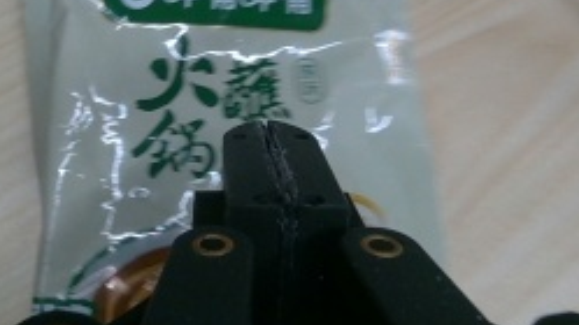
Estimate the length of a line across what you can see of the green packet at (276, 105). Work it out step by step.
True size: about 12.1 cm
Edge pixels: (33, 132), (416, 90)
Apparent size = sqrt((416 - 33)^2 + (132 - 90)^2) = 385 px
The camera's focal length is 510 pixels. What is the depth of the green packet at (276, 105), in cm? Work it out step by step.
Depth = focal length * true size / apparent size = 510 * 12.1 / 385 = 16.0 cm
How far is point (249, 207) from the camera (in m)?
0.08
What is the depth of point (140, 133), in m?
0.15
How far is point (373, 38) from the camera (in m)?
0.17
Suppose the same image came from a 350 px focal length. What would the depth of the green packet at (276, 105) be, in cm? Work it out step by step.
Depth = focal length * true size / apparent size = 350 * 12.1 / 385 = 11.0 cm
